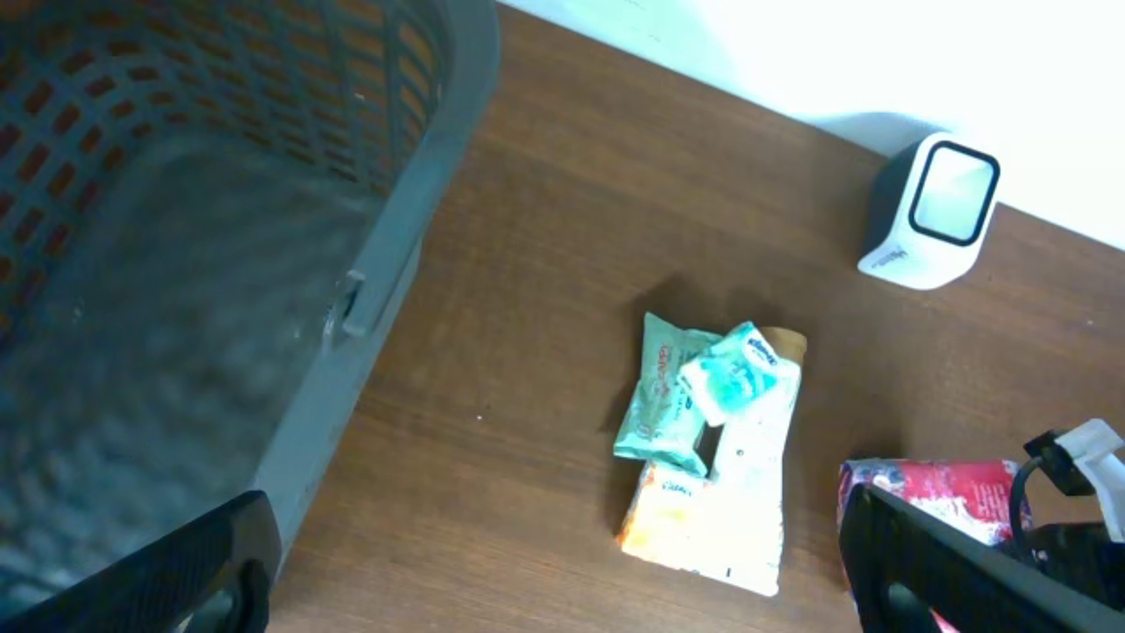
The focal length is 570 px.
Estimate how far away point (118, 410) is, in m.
0.40
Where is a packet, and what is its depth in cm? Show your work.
Pixel: (661, 428)
Opposite edges: (659, 460), (690, 330)
Apparent span = sqrt((690 - 659)**2 + (460 - 330)**2) = 134 px
Actual span ~ 11.3 cm
Distance = focal length * actual span / apparent span = 570 * 11.3 / 134 = 48.1 cm
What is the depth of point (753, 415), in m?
0.46
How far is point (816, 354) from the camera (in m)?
0.54
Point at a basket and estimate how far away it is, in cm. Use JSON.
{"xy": [236, 132], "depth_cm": 44.2}
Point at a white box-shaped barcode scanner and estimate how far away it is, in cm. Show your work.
Pixel: (936, 183)
Opposite edges: (904, 285), (953, 137)
Apparent span = sqrt((953 - 904)**2 + (285 - 137)**2) = 156 px
Actual span ~ 14.1 cm
Distance = focal length * actual span / apparent span = 570 * 14.1 / 156 = 51.5 cm
